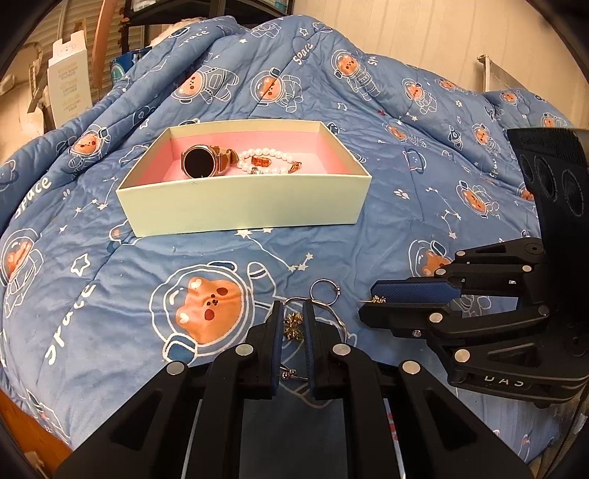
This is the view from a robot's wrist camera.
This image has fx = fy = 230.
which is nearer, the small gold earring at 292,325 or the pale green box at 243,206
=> The small gold earring
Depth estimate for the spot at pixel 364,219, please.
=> 20.4 cm
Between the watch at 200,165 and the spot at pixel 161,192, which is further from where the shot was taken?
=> The watch at 200,165
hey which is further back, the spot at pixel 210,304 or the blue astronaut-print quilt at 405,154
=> The blue astronaut-print quilt at 405,154
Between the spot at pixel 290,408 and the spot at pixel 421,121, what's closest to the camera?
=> The spot at pixel 290,408
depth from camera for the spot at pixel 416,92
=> 39.9 cm
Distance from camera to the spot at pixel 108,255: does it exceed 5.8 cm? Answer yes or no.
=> Yes
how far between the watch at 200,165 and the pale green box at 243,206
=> 9.4 cm
